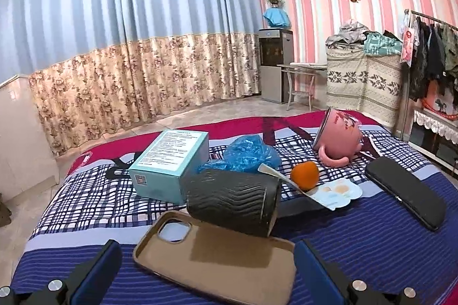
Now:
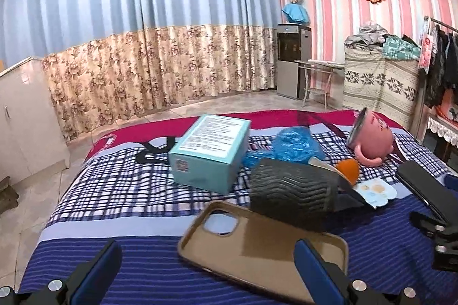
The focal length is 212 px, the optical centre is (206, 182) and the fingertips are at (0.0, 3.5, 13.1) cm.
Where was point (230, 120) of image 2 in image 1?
[188, 133]
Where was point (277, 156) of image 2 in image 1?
[228, 165]
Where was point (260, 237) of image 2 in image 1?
[209, 243]
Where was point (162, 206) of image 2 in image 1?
[124, 217]
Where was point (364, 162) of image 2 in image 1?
[328, 163]
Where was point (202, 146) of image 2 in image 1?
[157, 161]
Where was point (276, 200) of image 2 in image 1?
[211, 208]
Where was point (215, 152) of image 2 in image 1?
[168, 166]
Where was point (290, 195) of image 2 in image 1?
[224, 203]
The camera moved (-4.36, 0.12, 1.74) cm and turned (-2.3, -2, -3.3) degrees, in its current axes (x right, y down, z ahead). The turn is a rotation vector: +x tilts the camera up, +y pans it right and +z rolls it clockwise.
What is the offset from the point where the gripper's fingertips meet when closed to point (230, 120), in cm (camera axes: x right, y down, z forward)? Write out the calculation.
Same point in image 1: (188, 133)
Lens distortion: small
Corrected for the turn = (188, 133) rotated by (2.3, 2, 3.3) degrees = (198, 123)
Disparity in x = 198 - 230 = -32 px
Pixels from centre = 198 - 206 = -8 px
Depth = (focal length * move right - pixels from centre * move ahead) / disparity = (212 * (-4.36) - (-8) * 1.74) / (-32) = (-924.32 - (-13.92)) / (-32) = -910.4 / (-32) = 28.4 cm
Right of the camera: about 3.3 cm
Down from the camera: about -8.6 cm
From the fingertips = (right, down, depth) - fingertips = (3.3, -8.6, 28.4) - (0.0, 3.5, 13.1) = (3.3, -12.1, 15.3) cm
Between the fingers? no
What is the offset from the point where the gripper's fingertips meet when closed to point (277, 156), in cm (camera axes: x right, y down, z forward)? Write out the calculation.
Same point in image 1: (228, 165)
Lens distortion: too large to triangulate
Depth: about 22.1 cm
Right of the camera: about 7.8 cm
Down from the camera: about -2.9 cm
From the fingertips = (right, down, depth) - fingertips = (7.8, -2.9, 22.1) - (0.0, 3.5, 13.1) = (7.8, -6.4, 9.0) cm
Between the fingers? no
